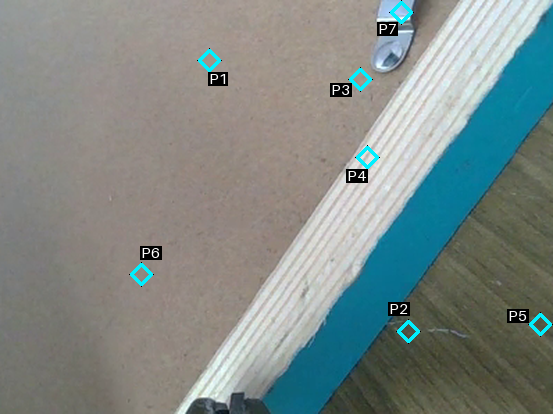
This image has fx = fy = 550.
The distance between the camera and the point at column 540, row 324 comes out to 9.0 cm.
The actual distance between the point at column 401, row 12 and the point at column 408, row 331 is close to 6.9 cm.
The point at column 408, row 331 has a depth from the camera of 10.2 cm.
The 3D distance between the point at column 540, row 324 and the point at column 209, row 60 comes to 11.4 cm.
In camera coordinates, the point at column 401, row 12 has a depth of 12.4 cm.
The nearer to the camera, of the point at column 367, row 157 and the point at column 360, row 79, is the point at column 367, row 157.
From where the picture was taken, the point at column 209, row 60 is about 16.2 cm away.
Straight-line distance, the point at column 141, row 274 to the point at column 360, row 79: 7.5 cm.
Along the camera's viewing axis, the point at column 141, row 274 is 14.5 cm out.
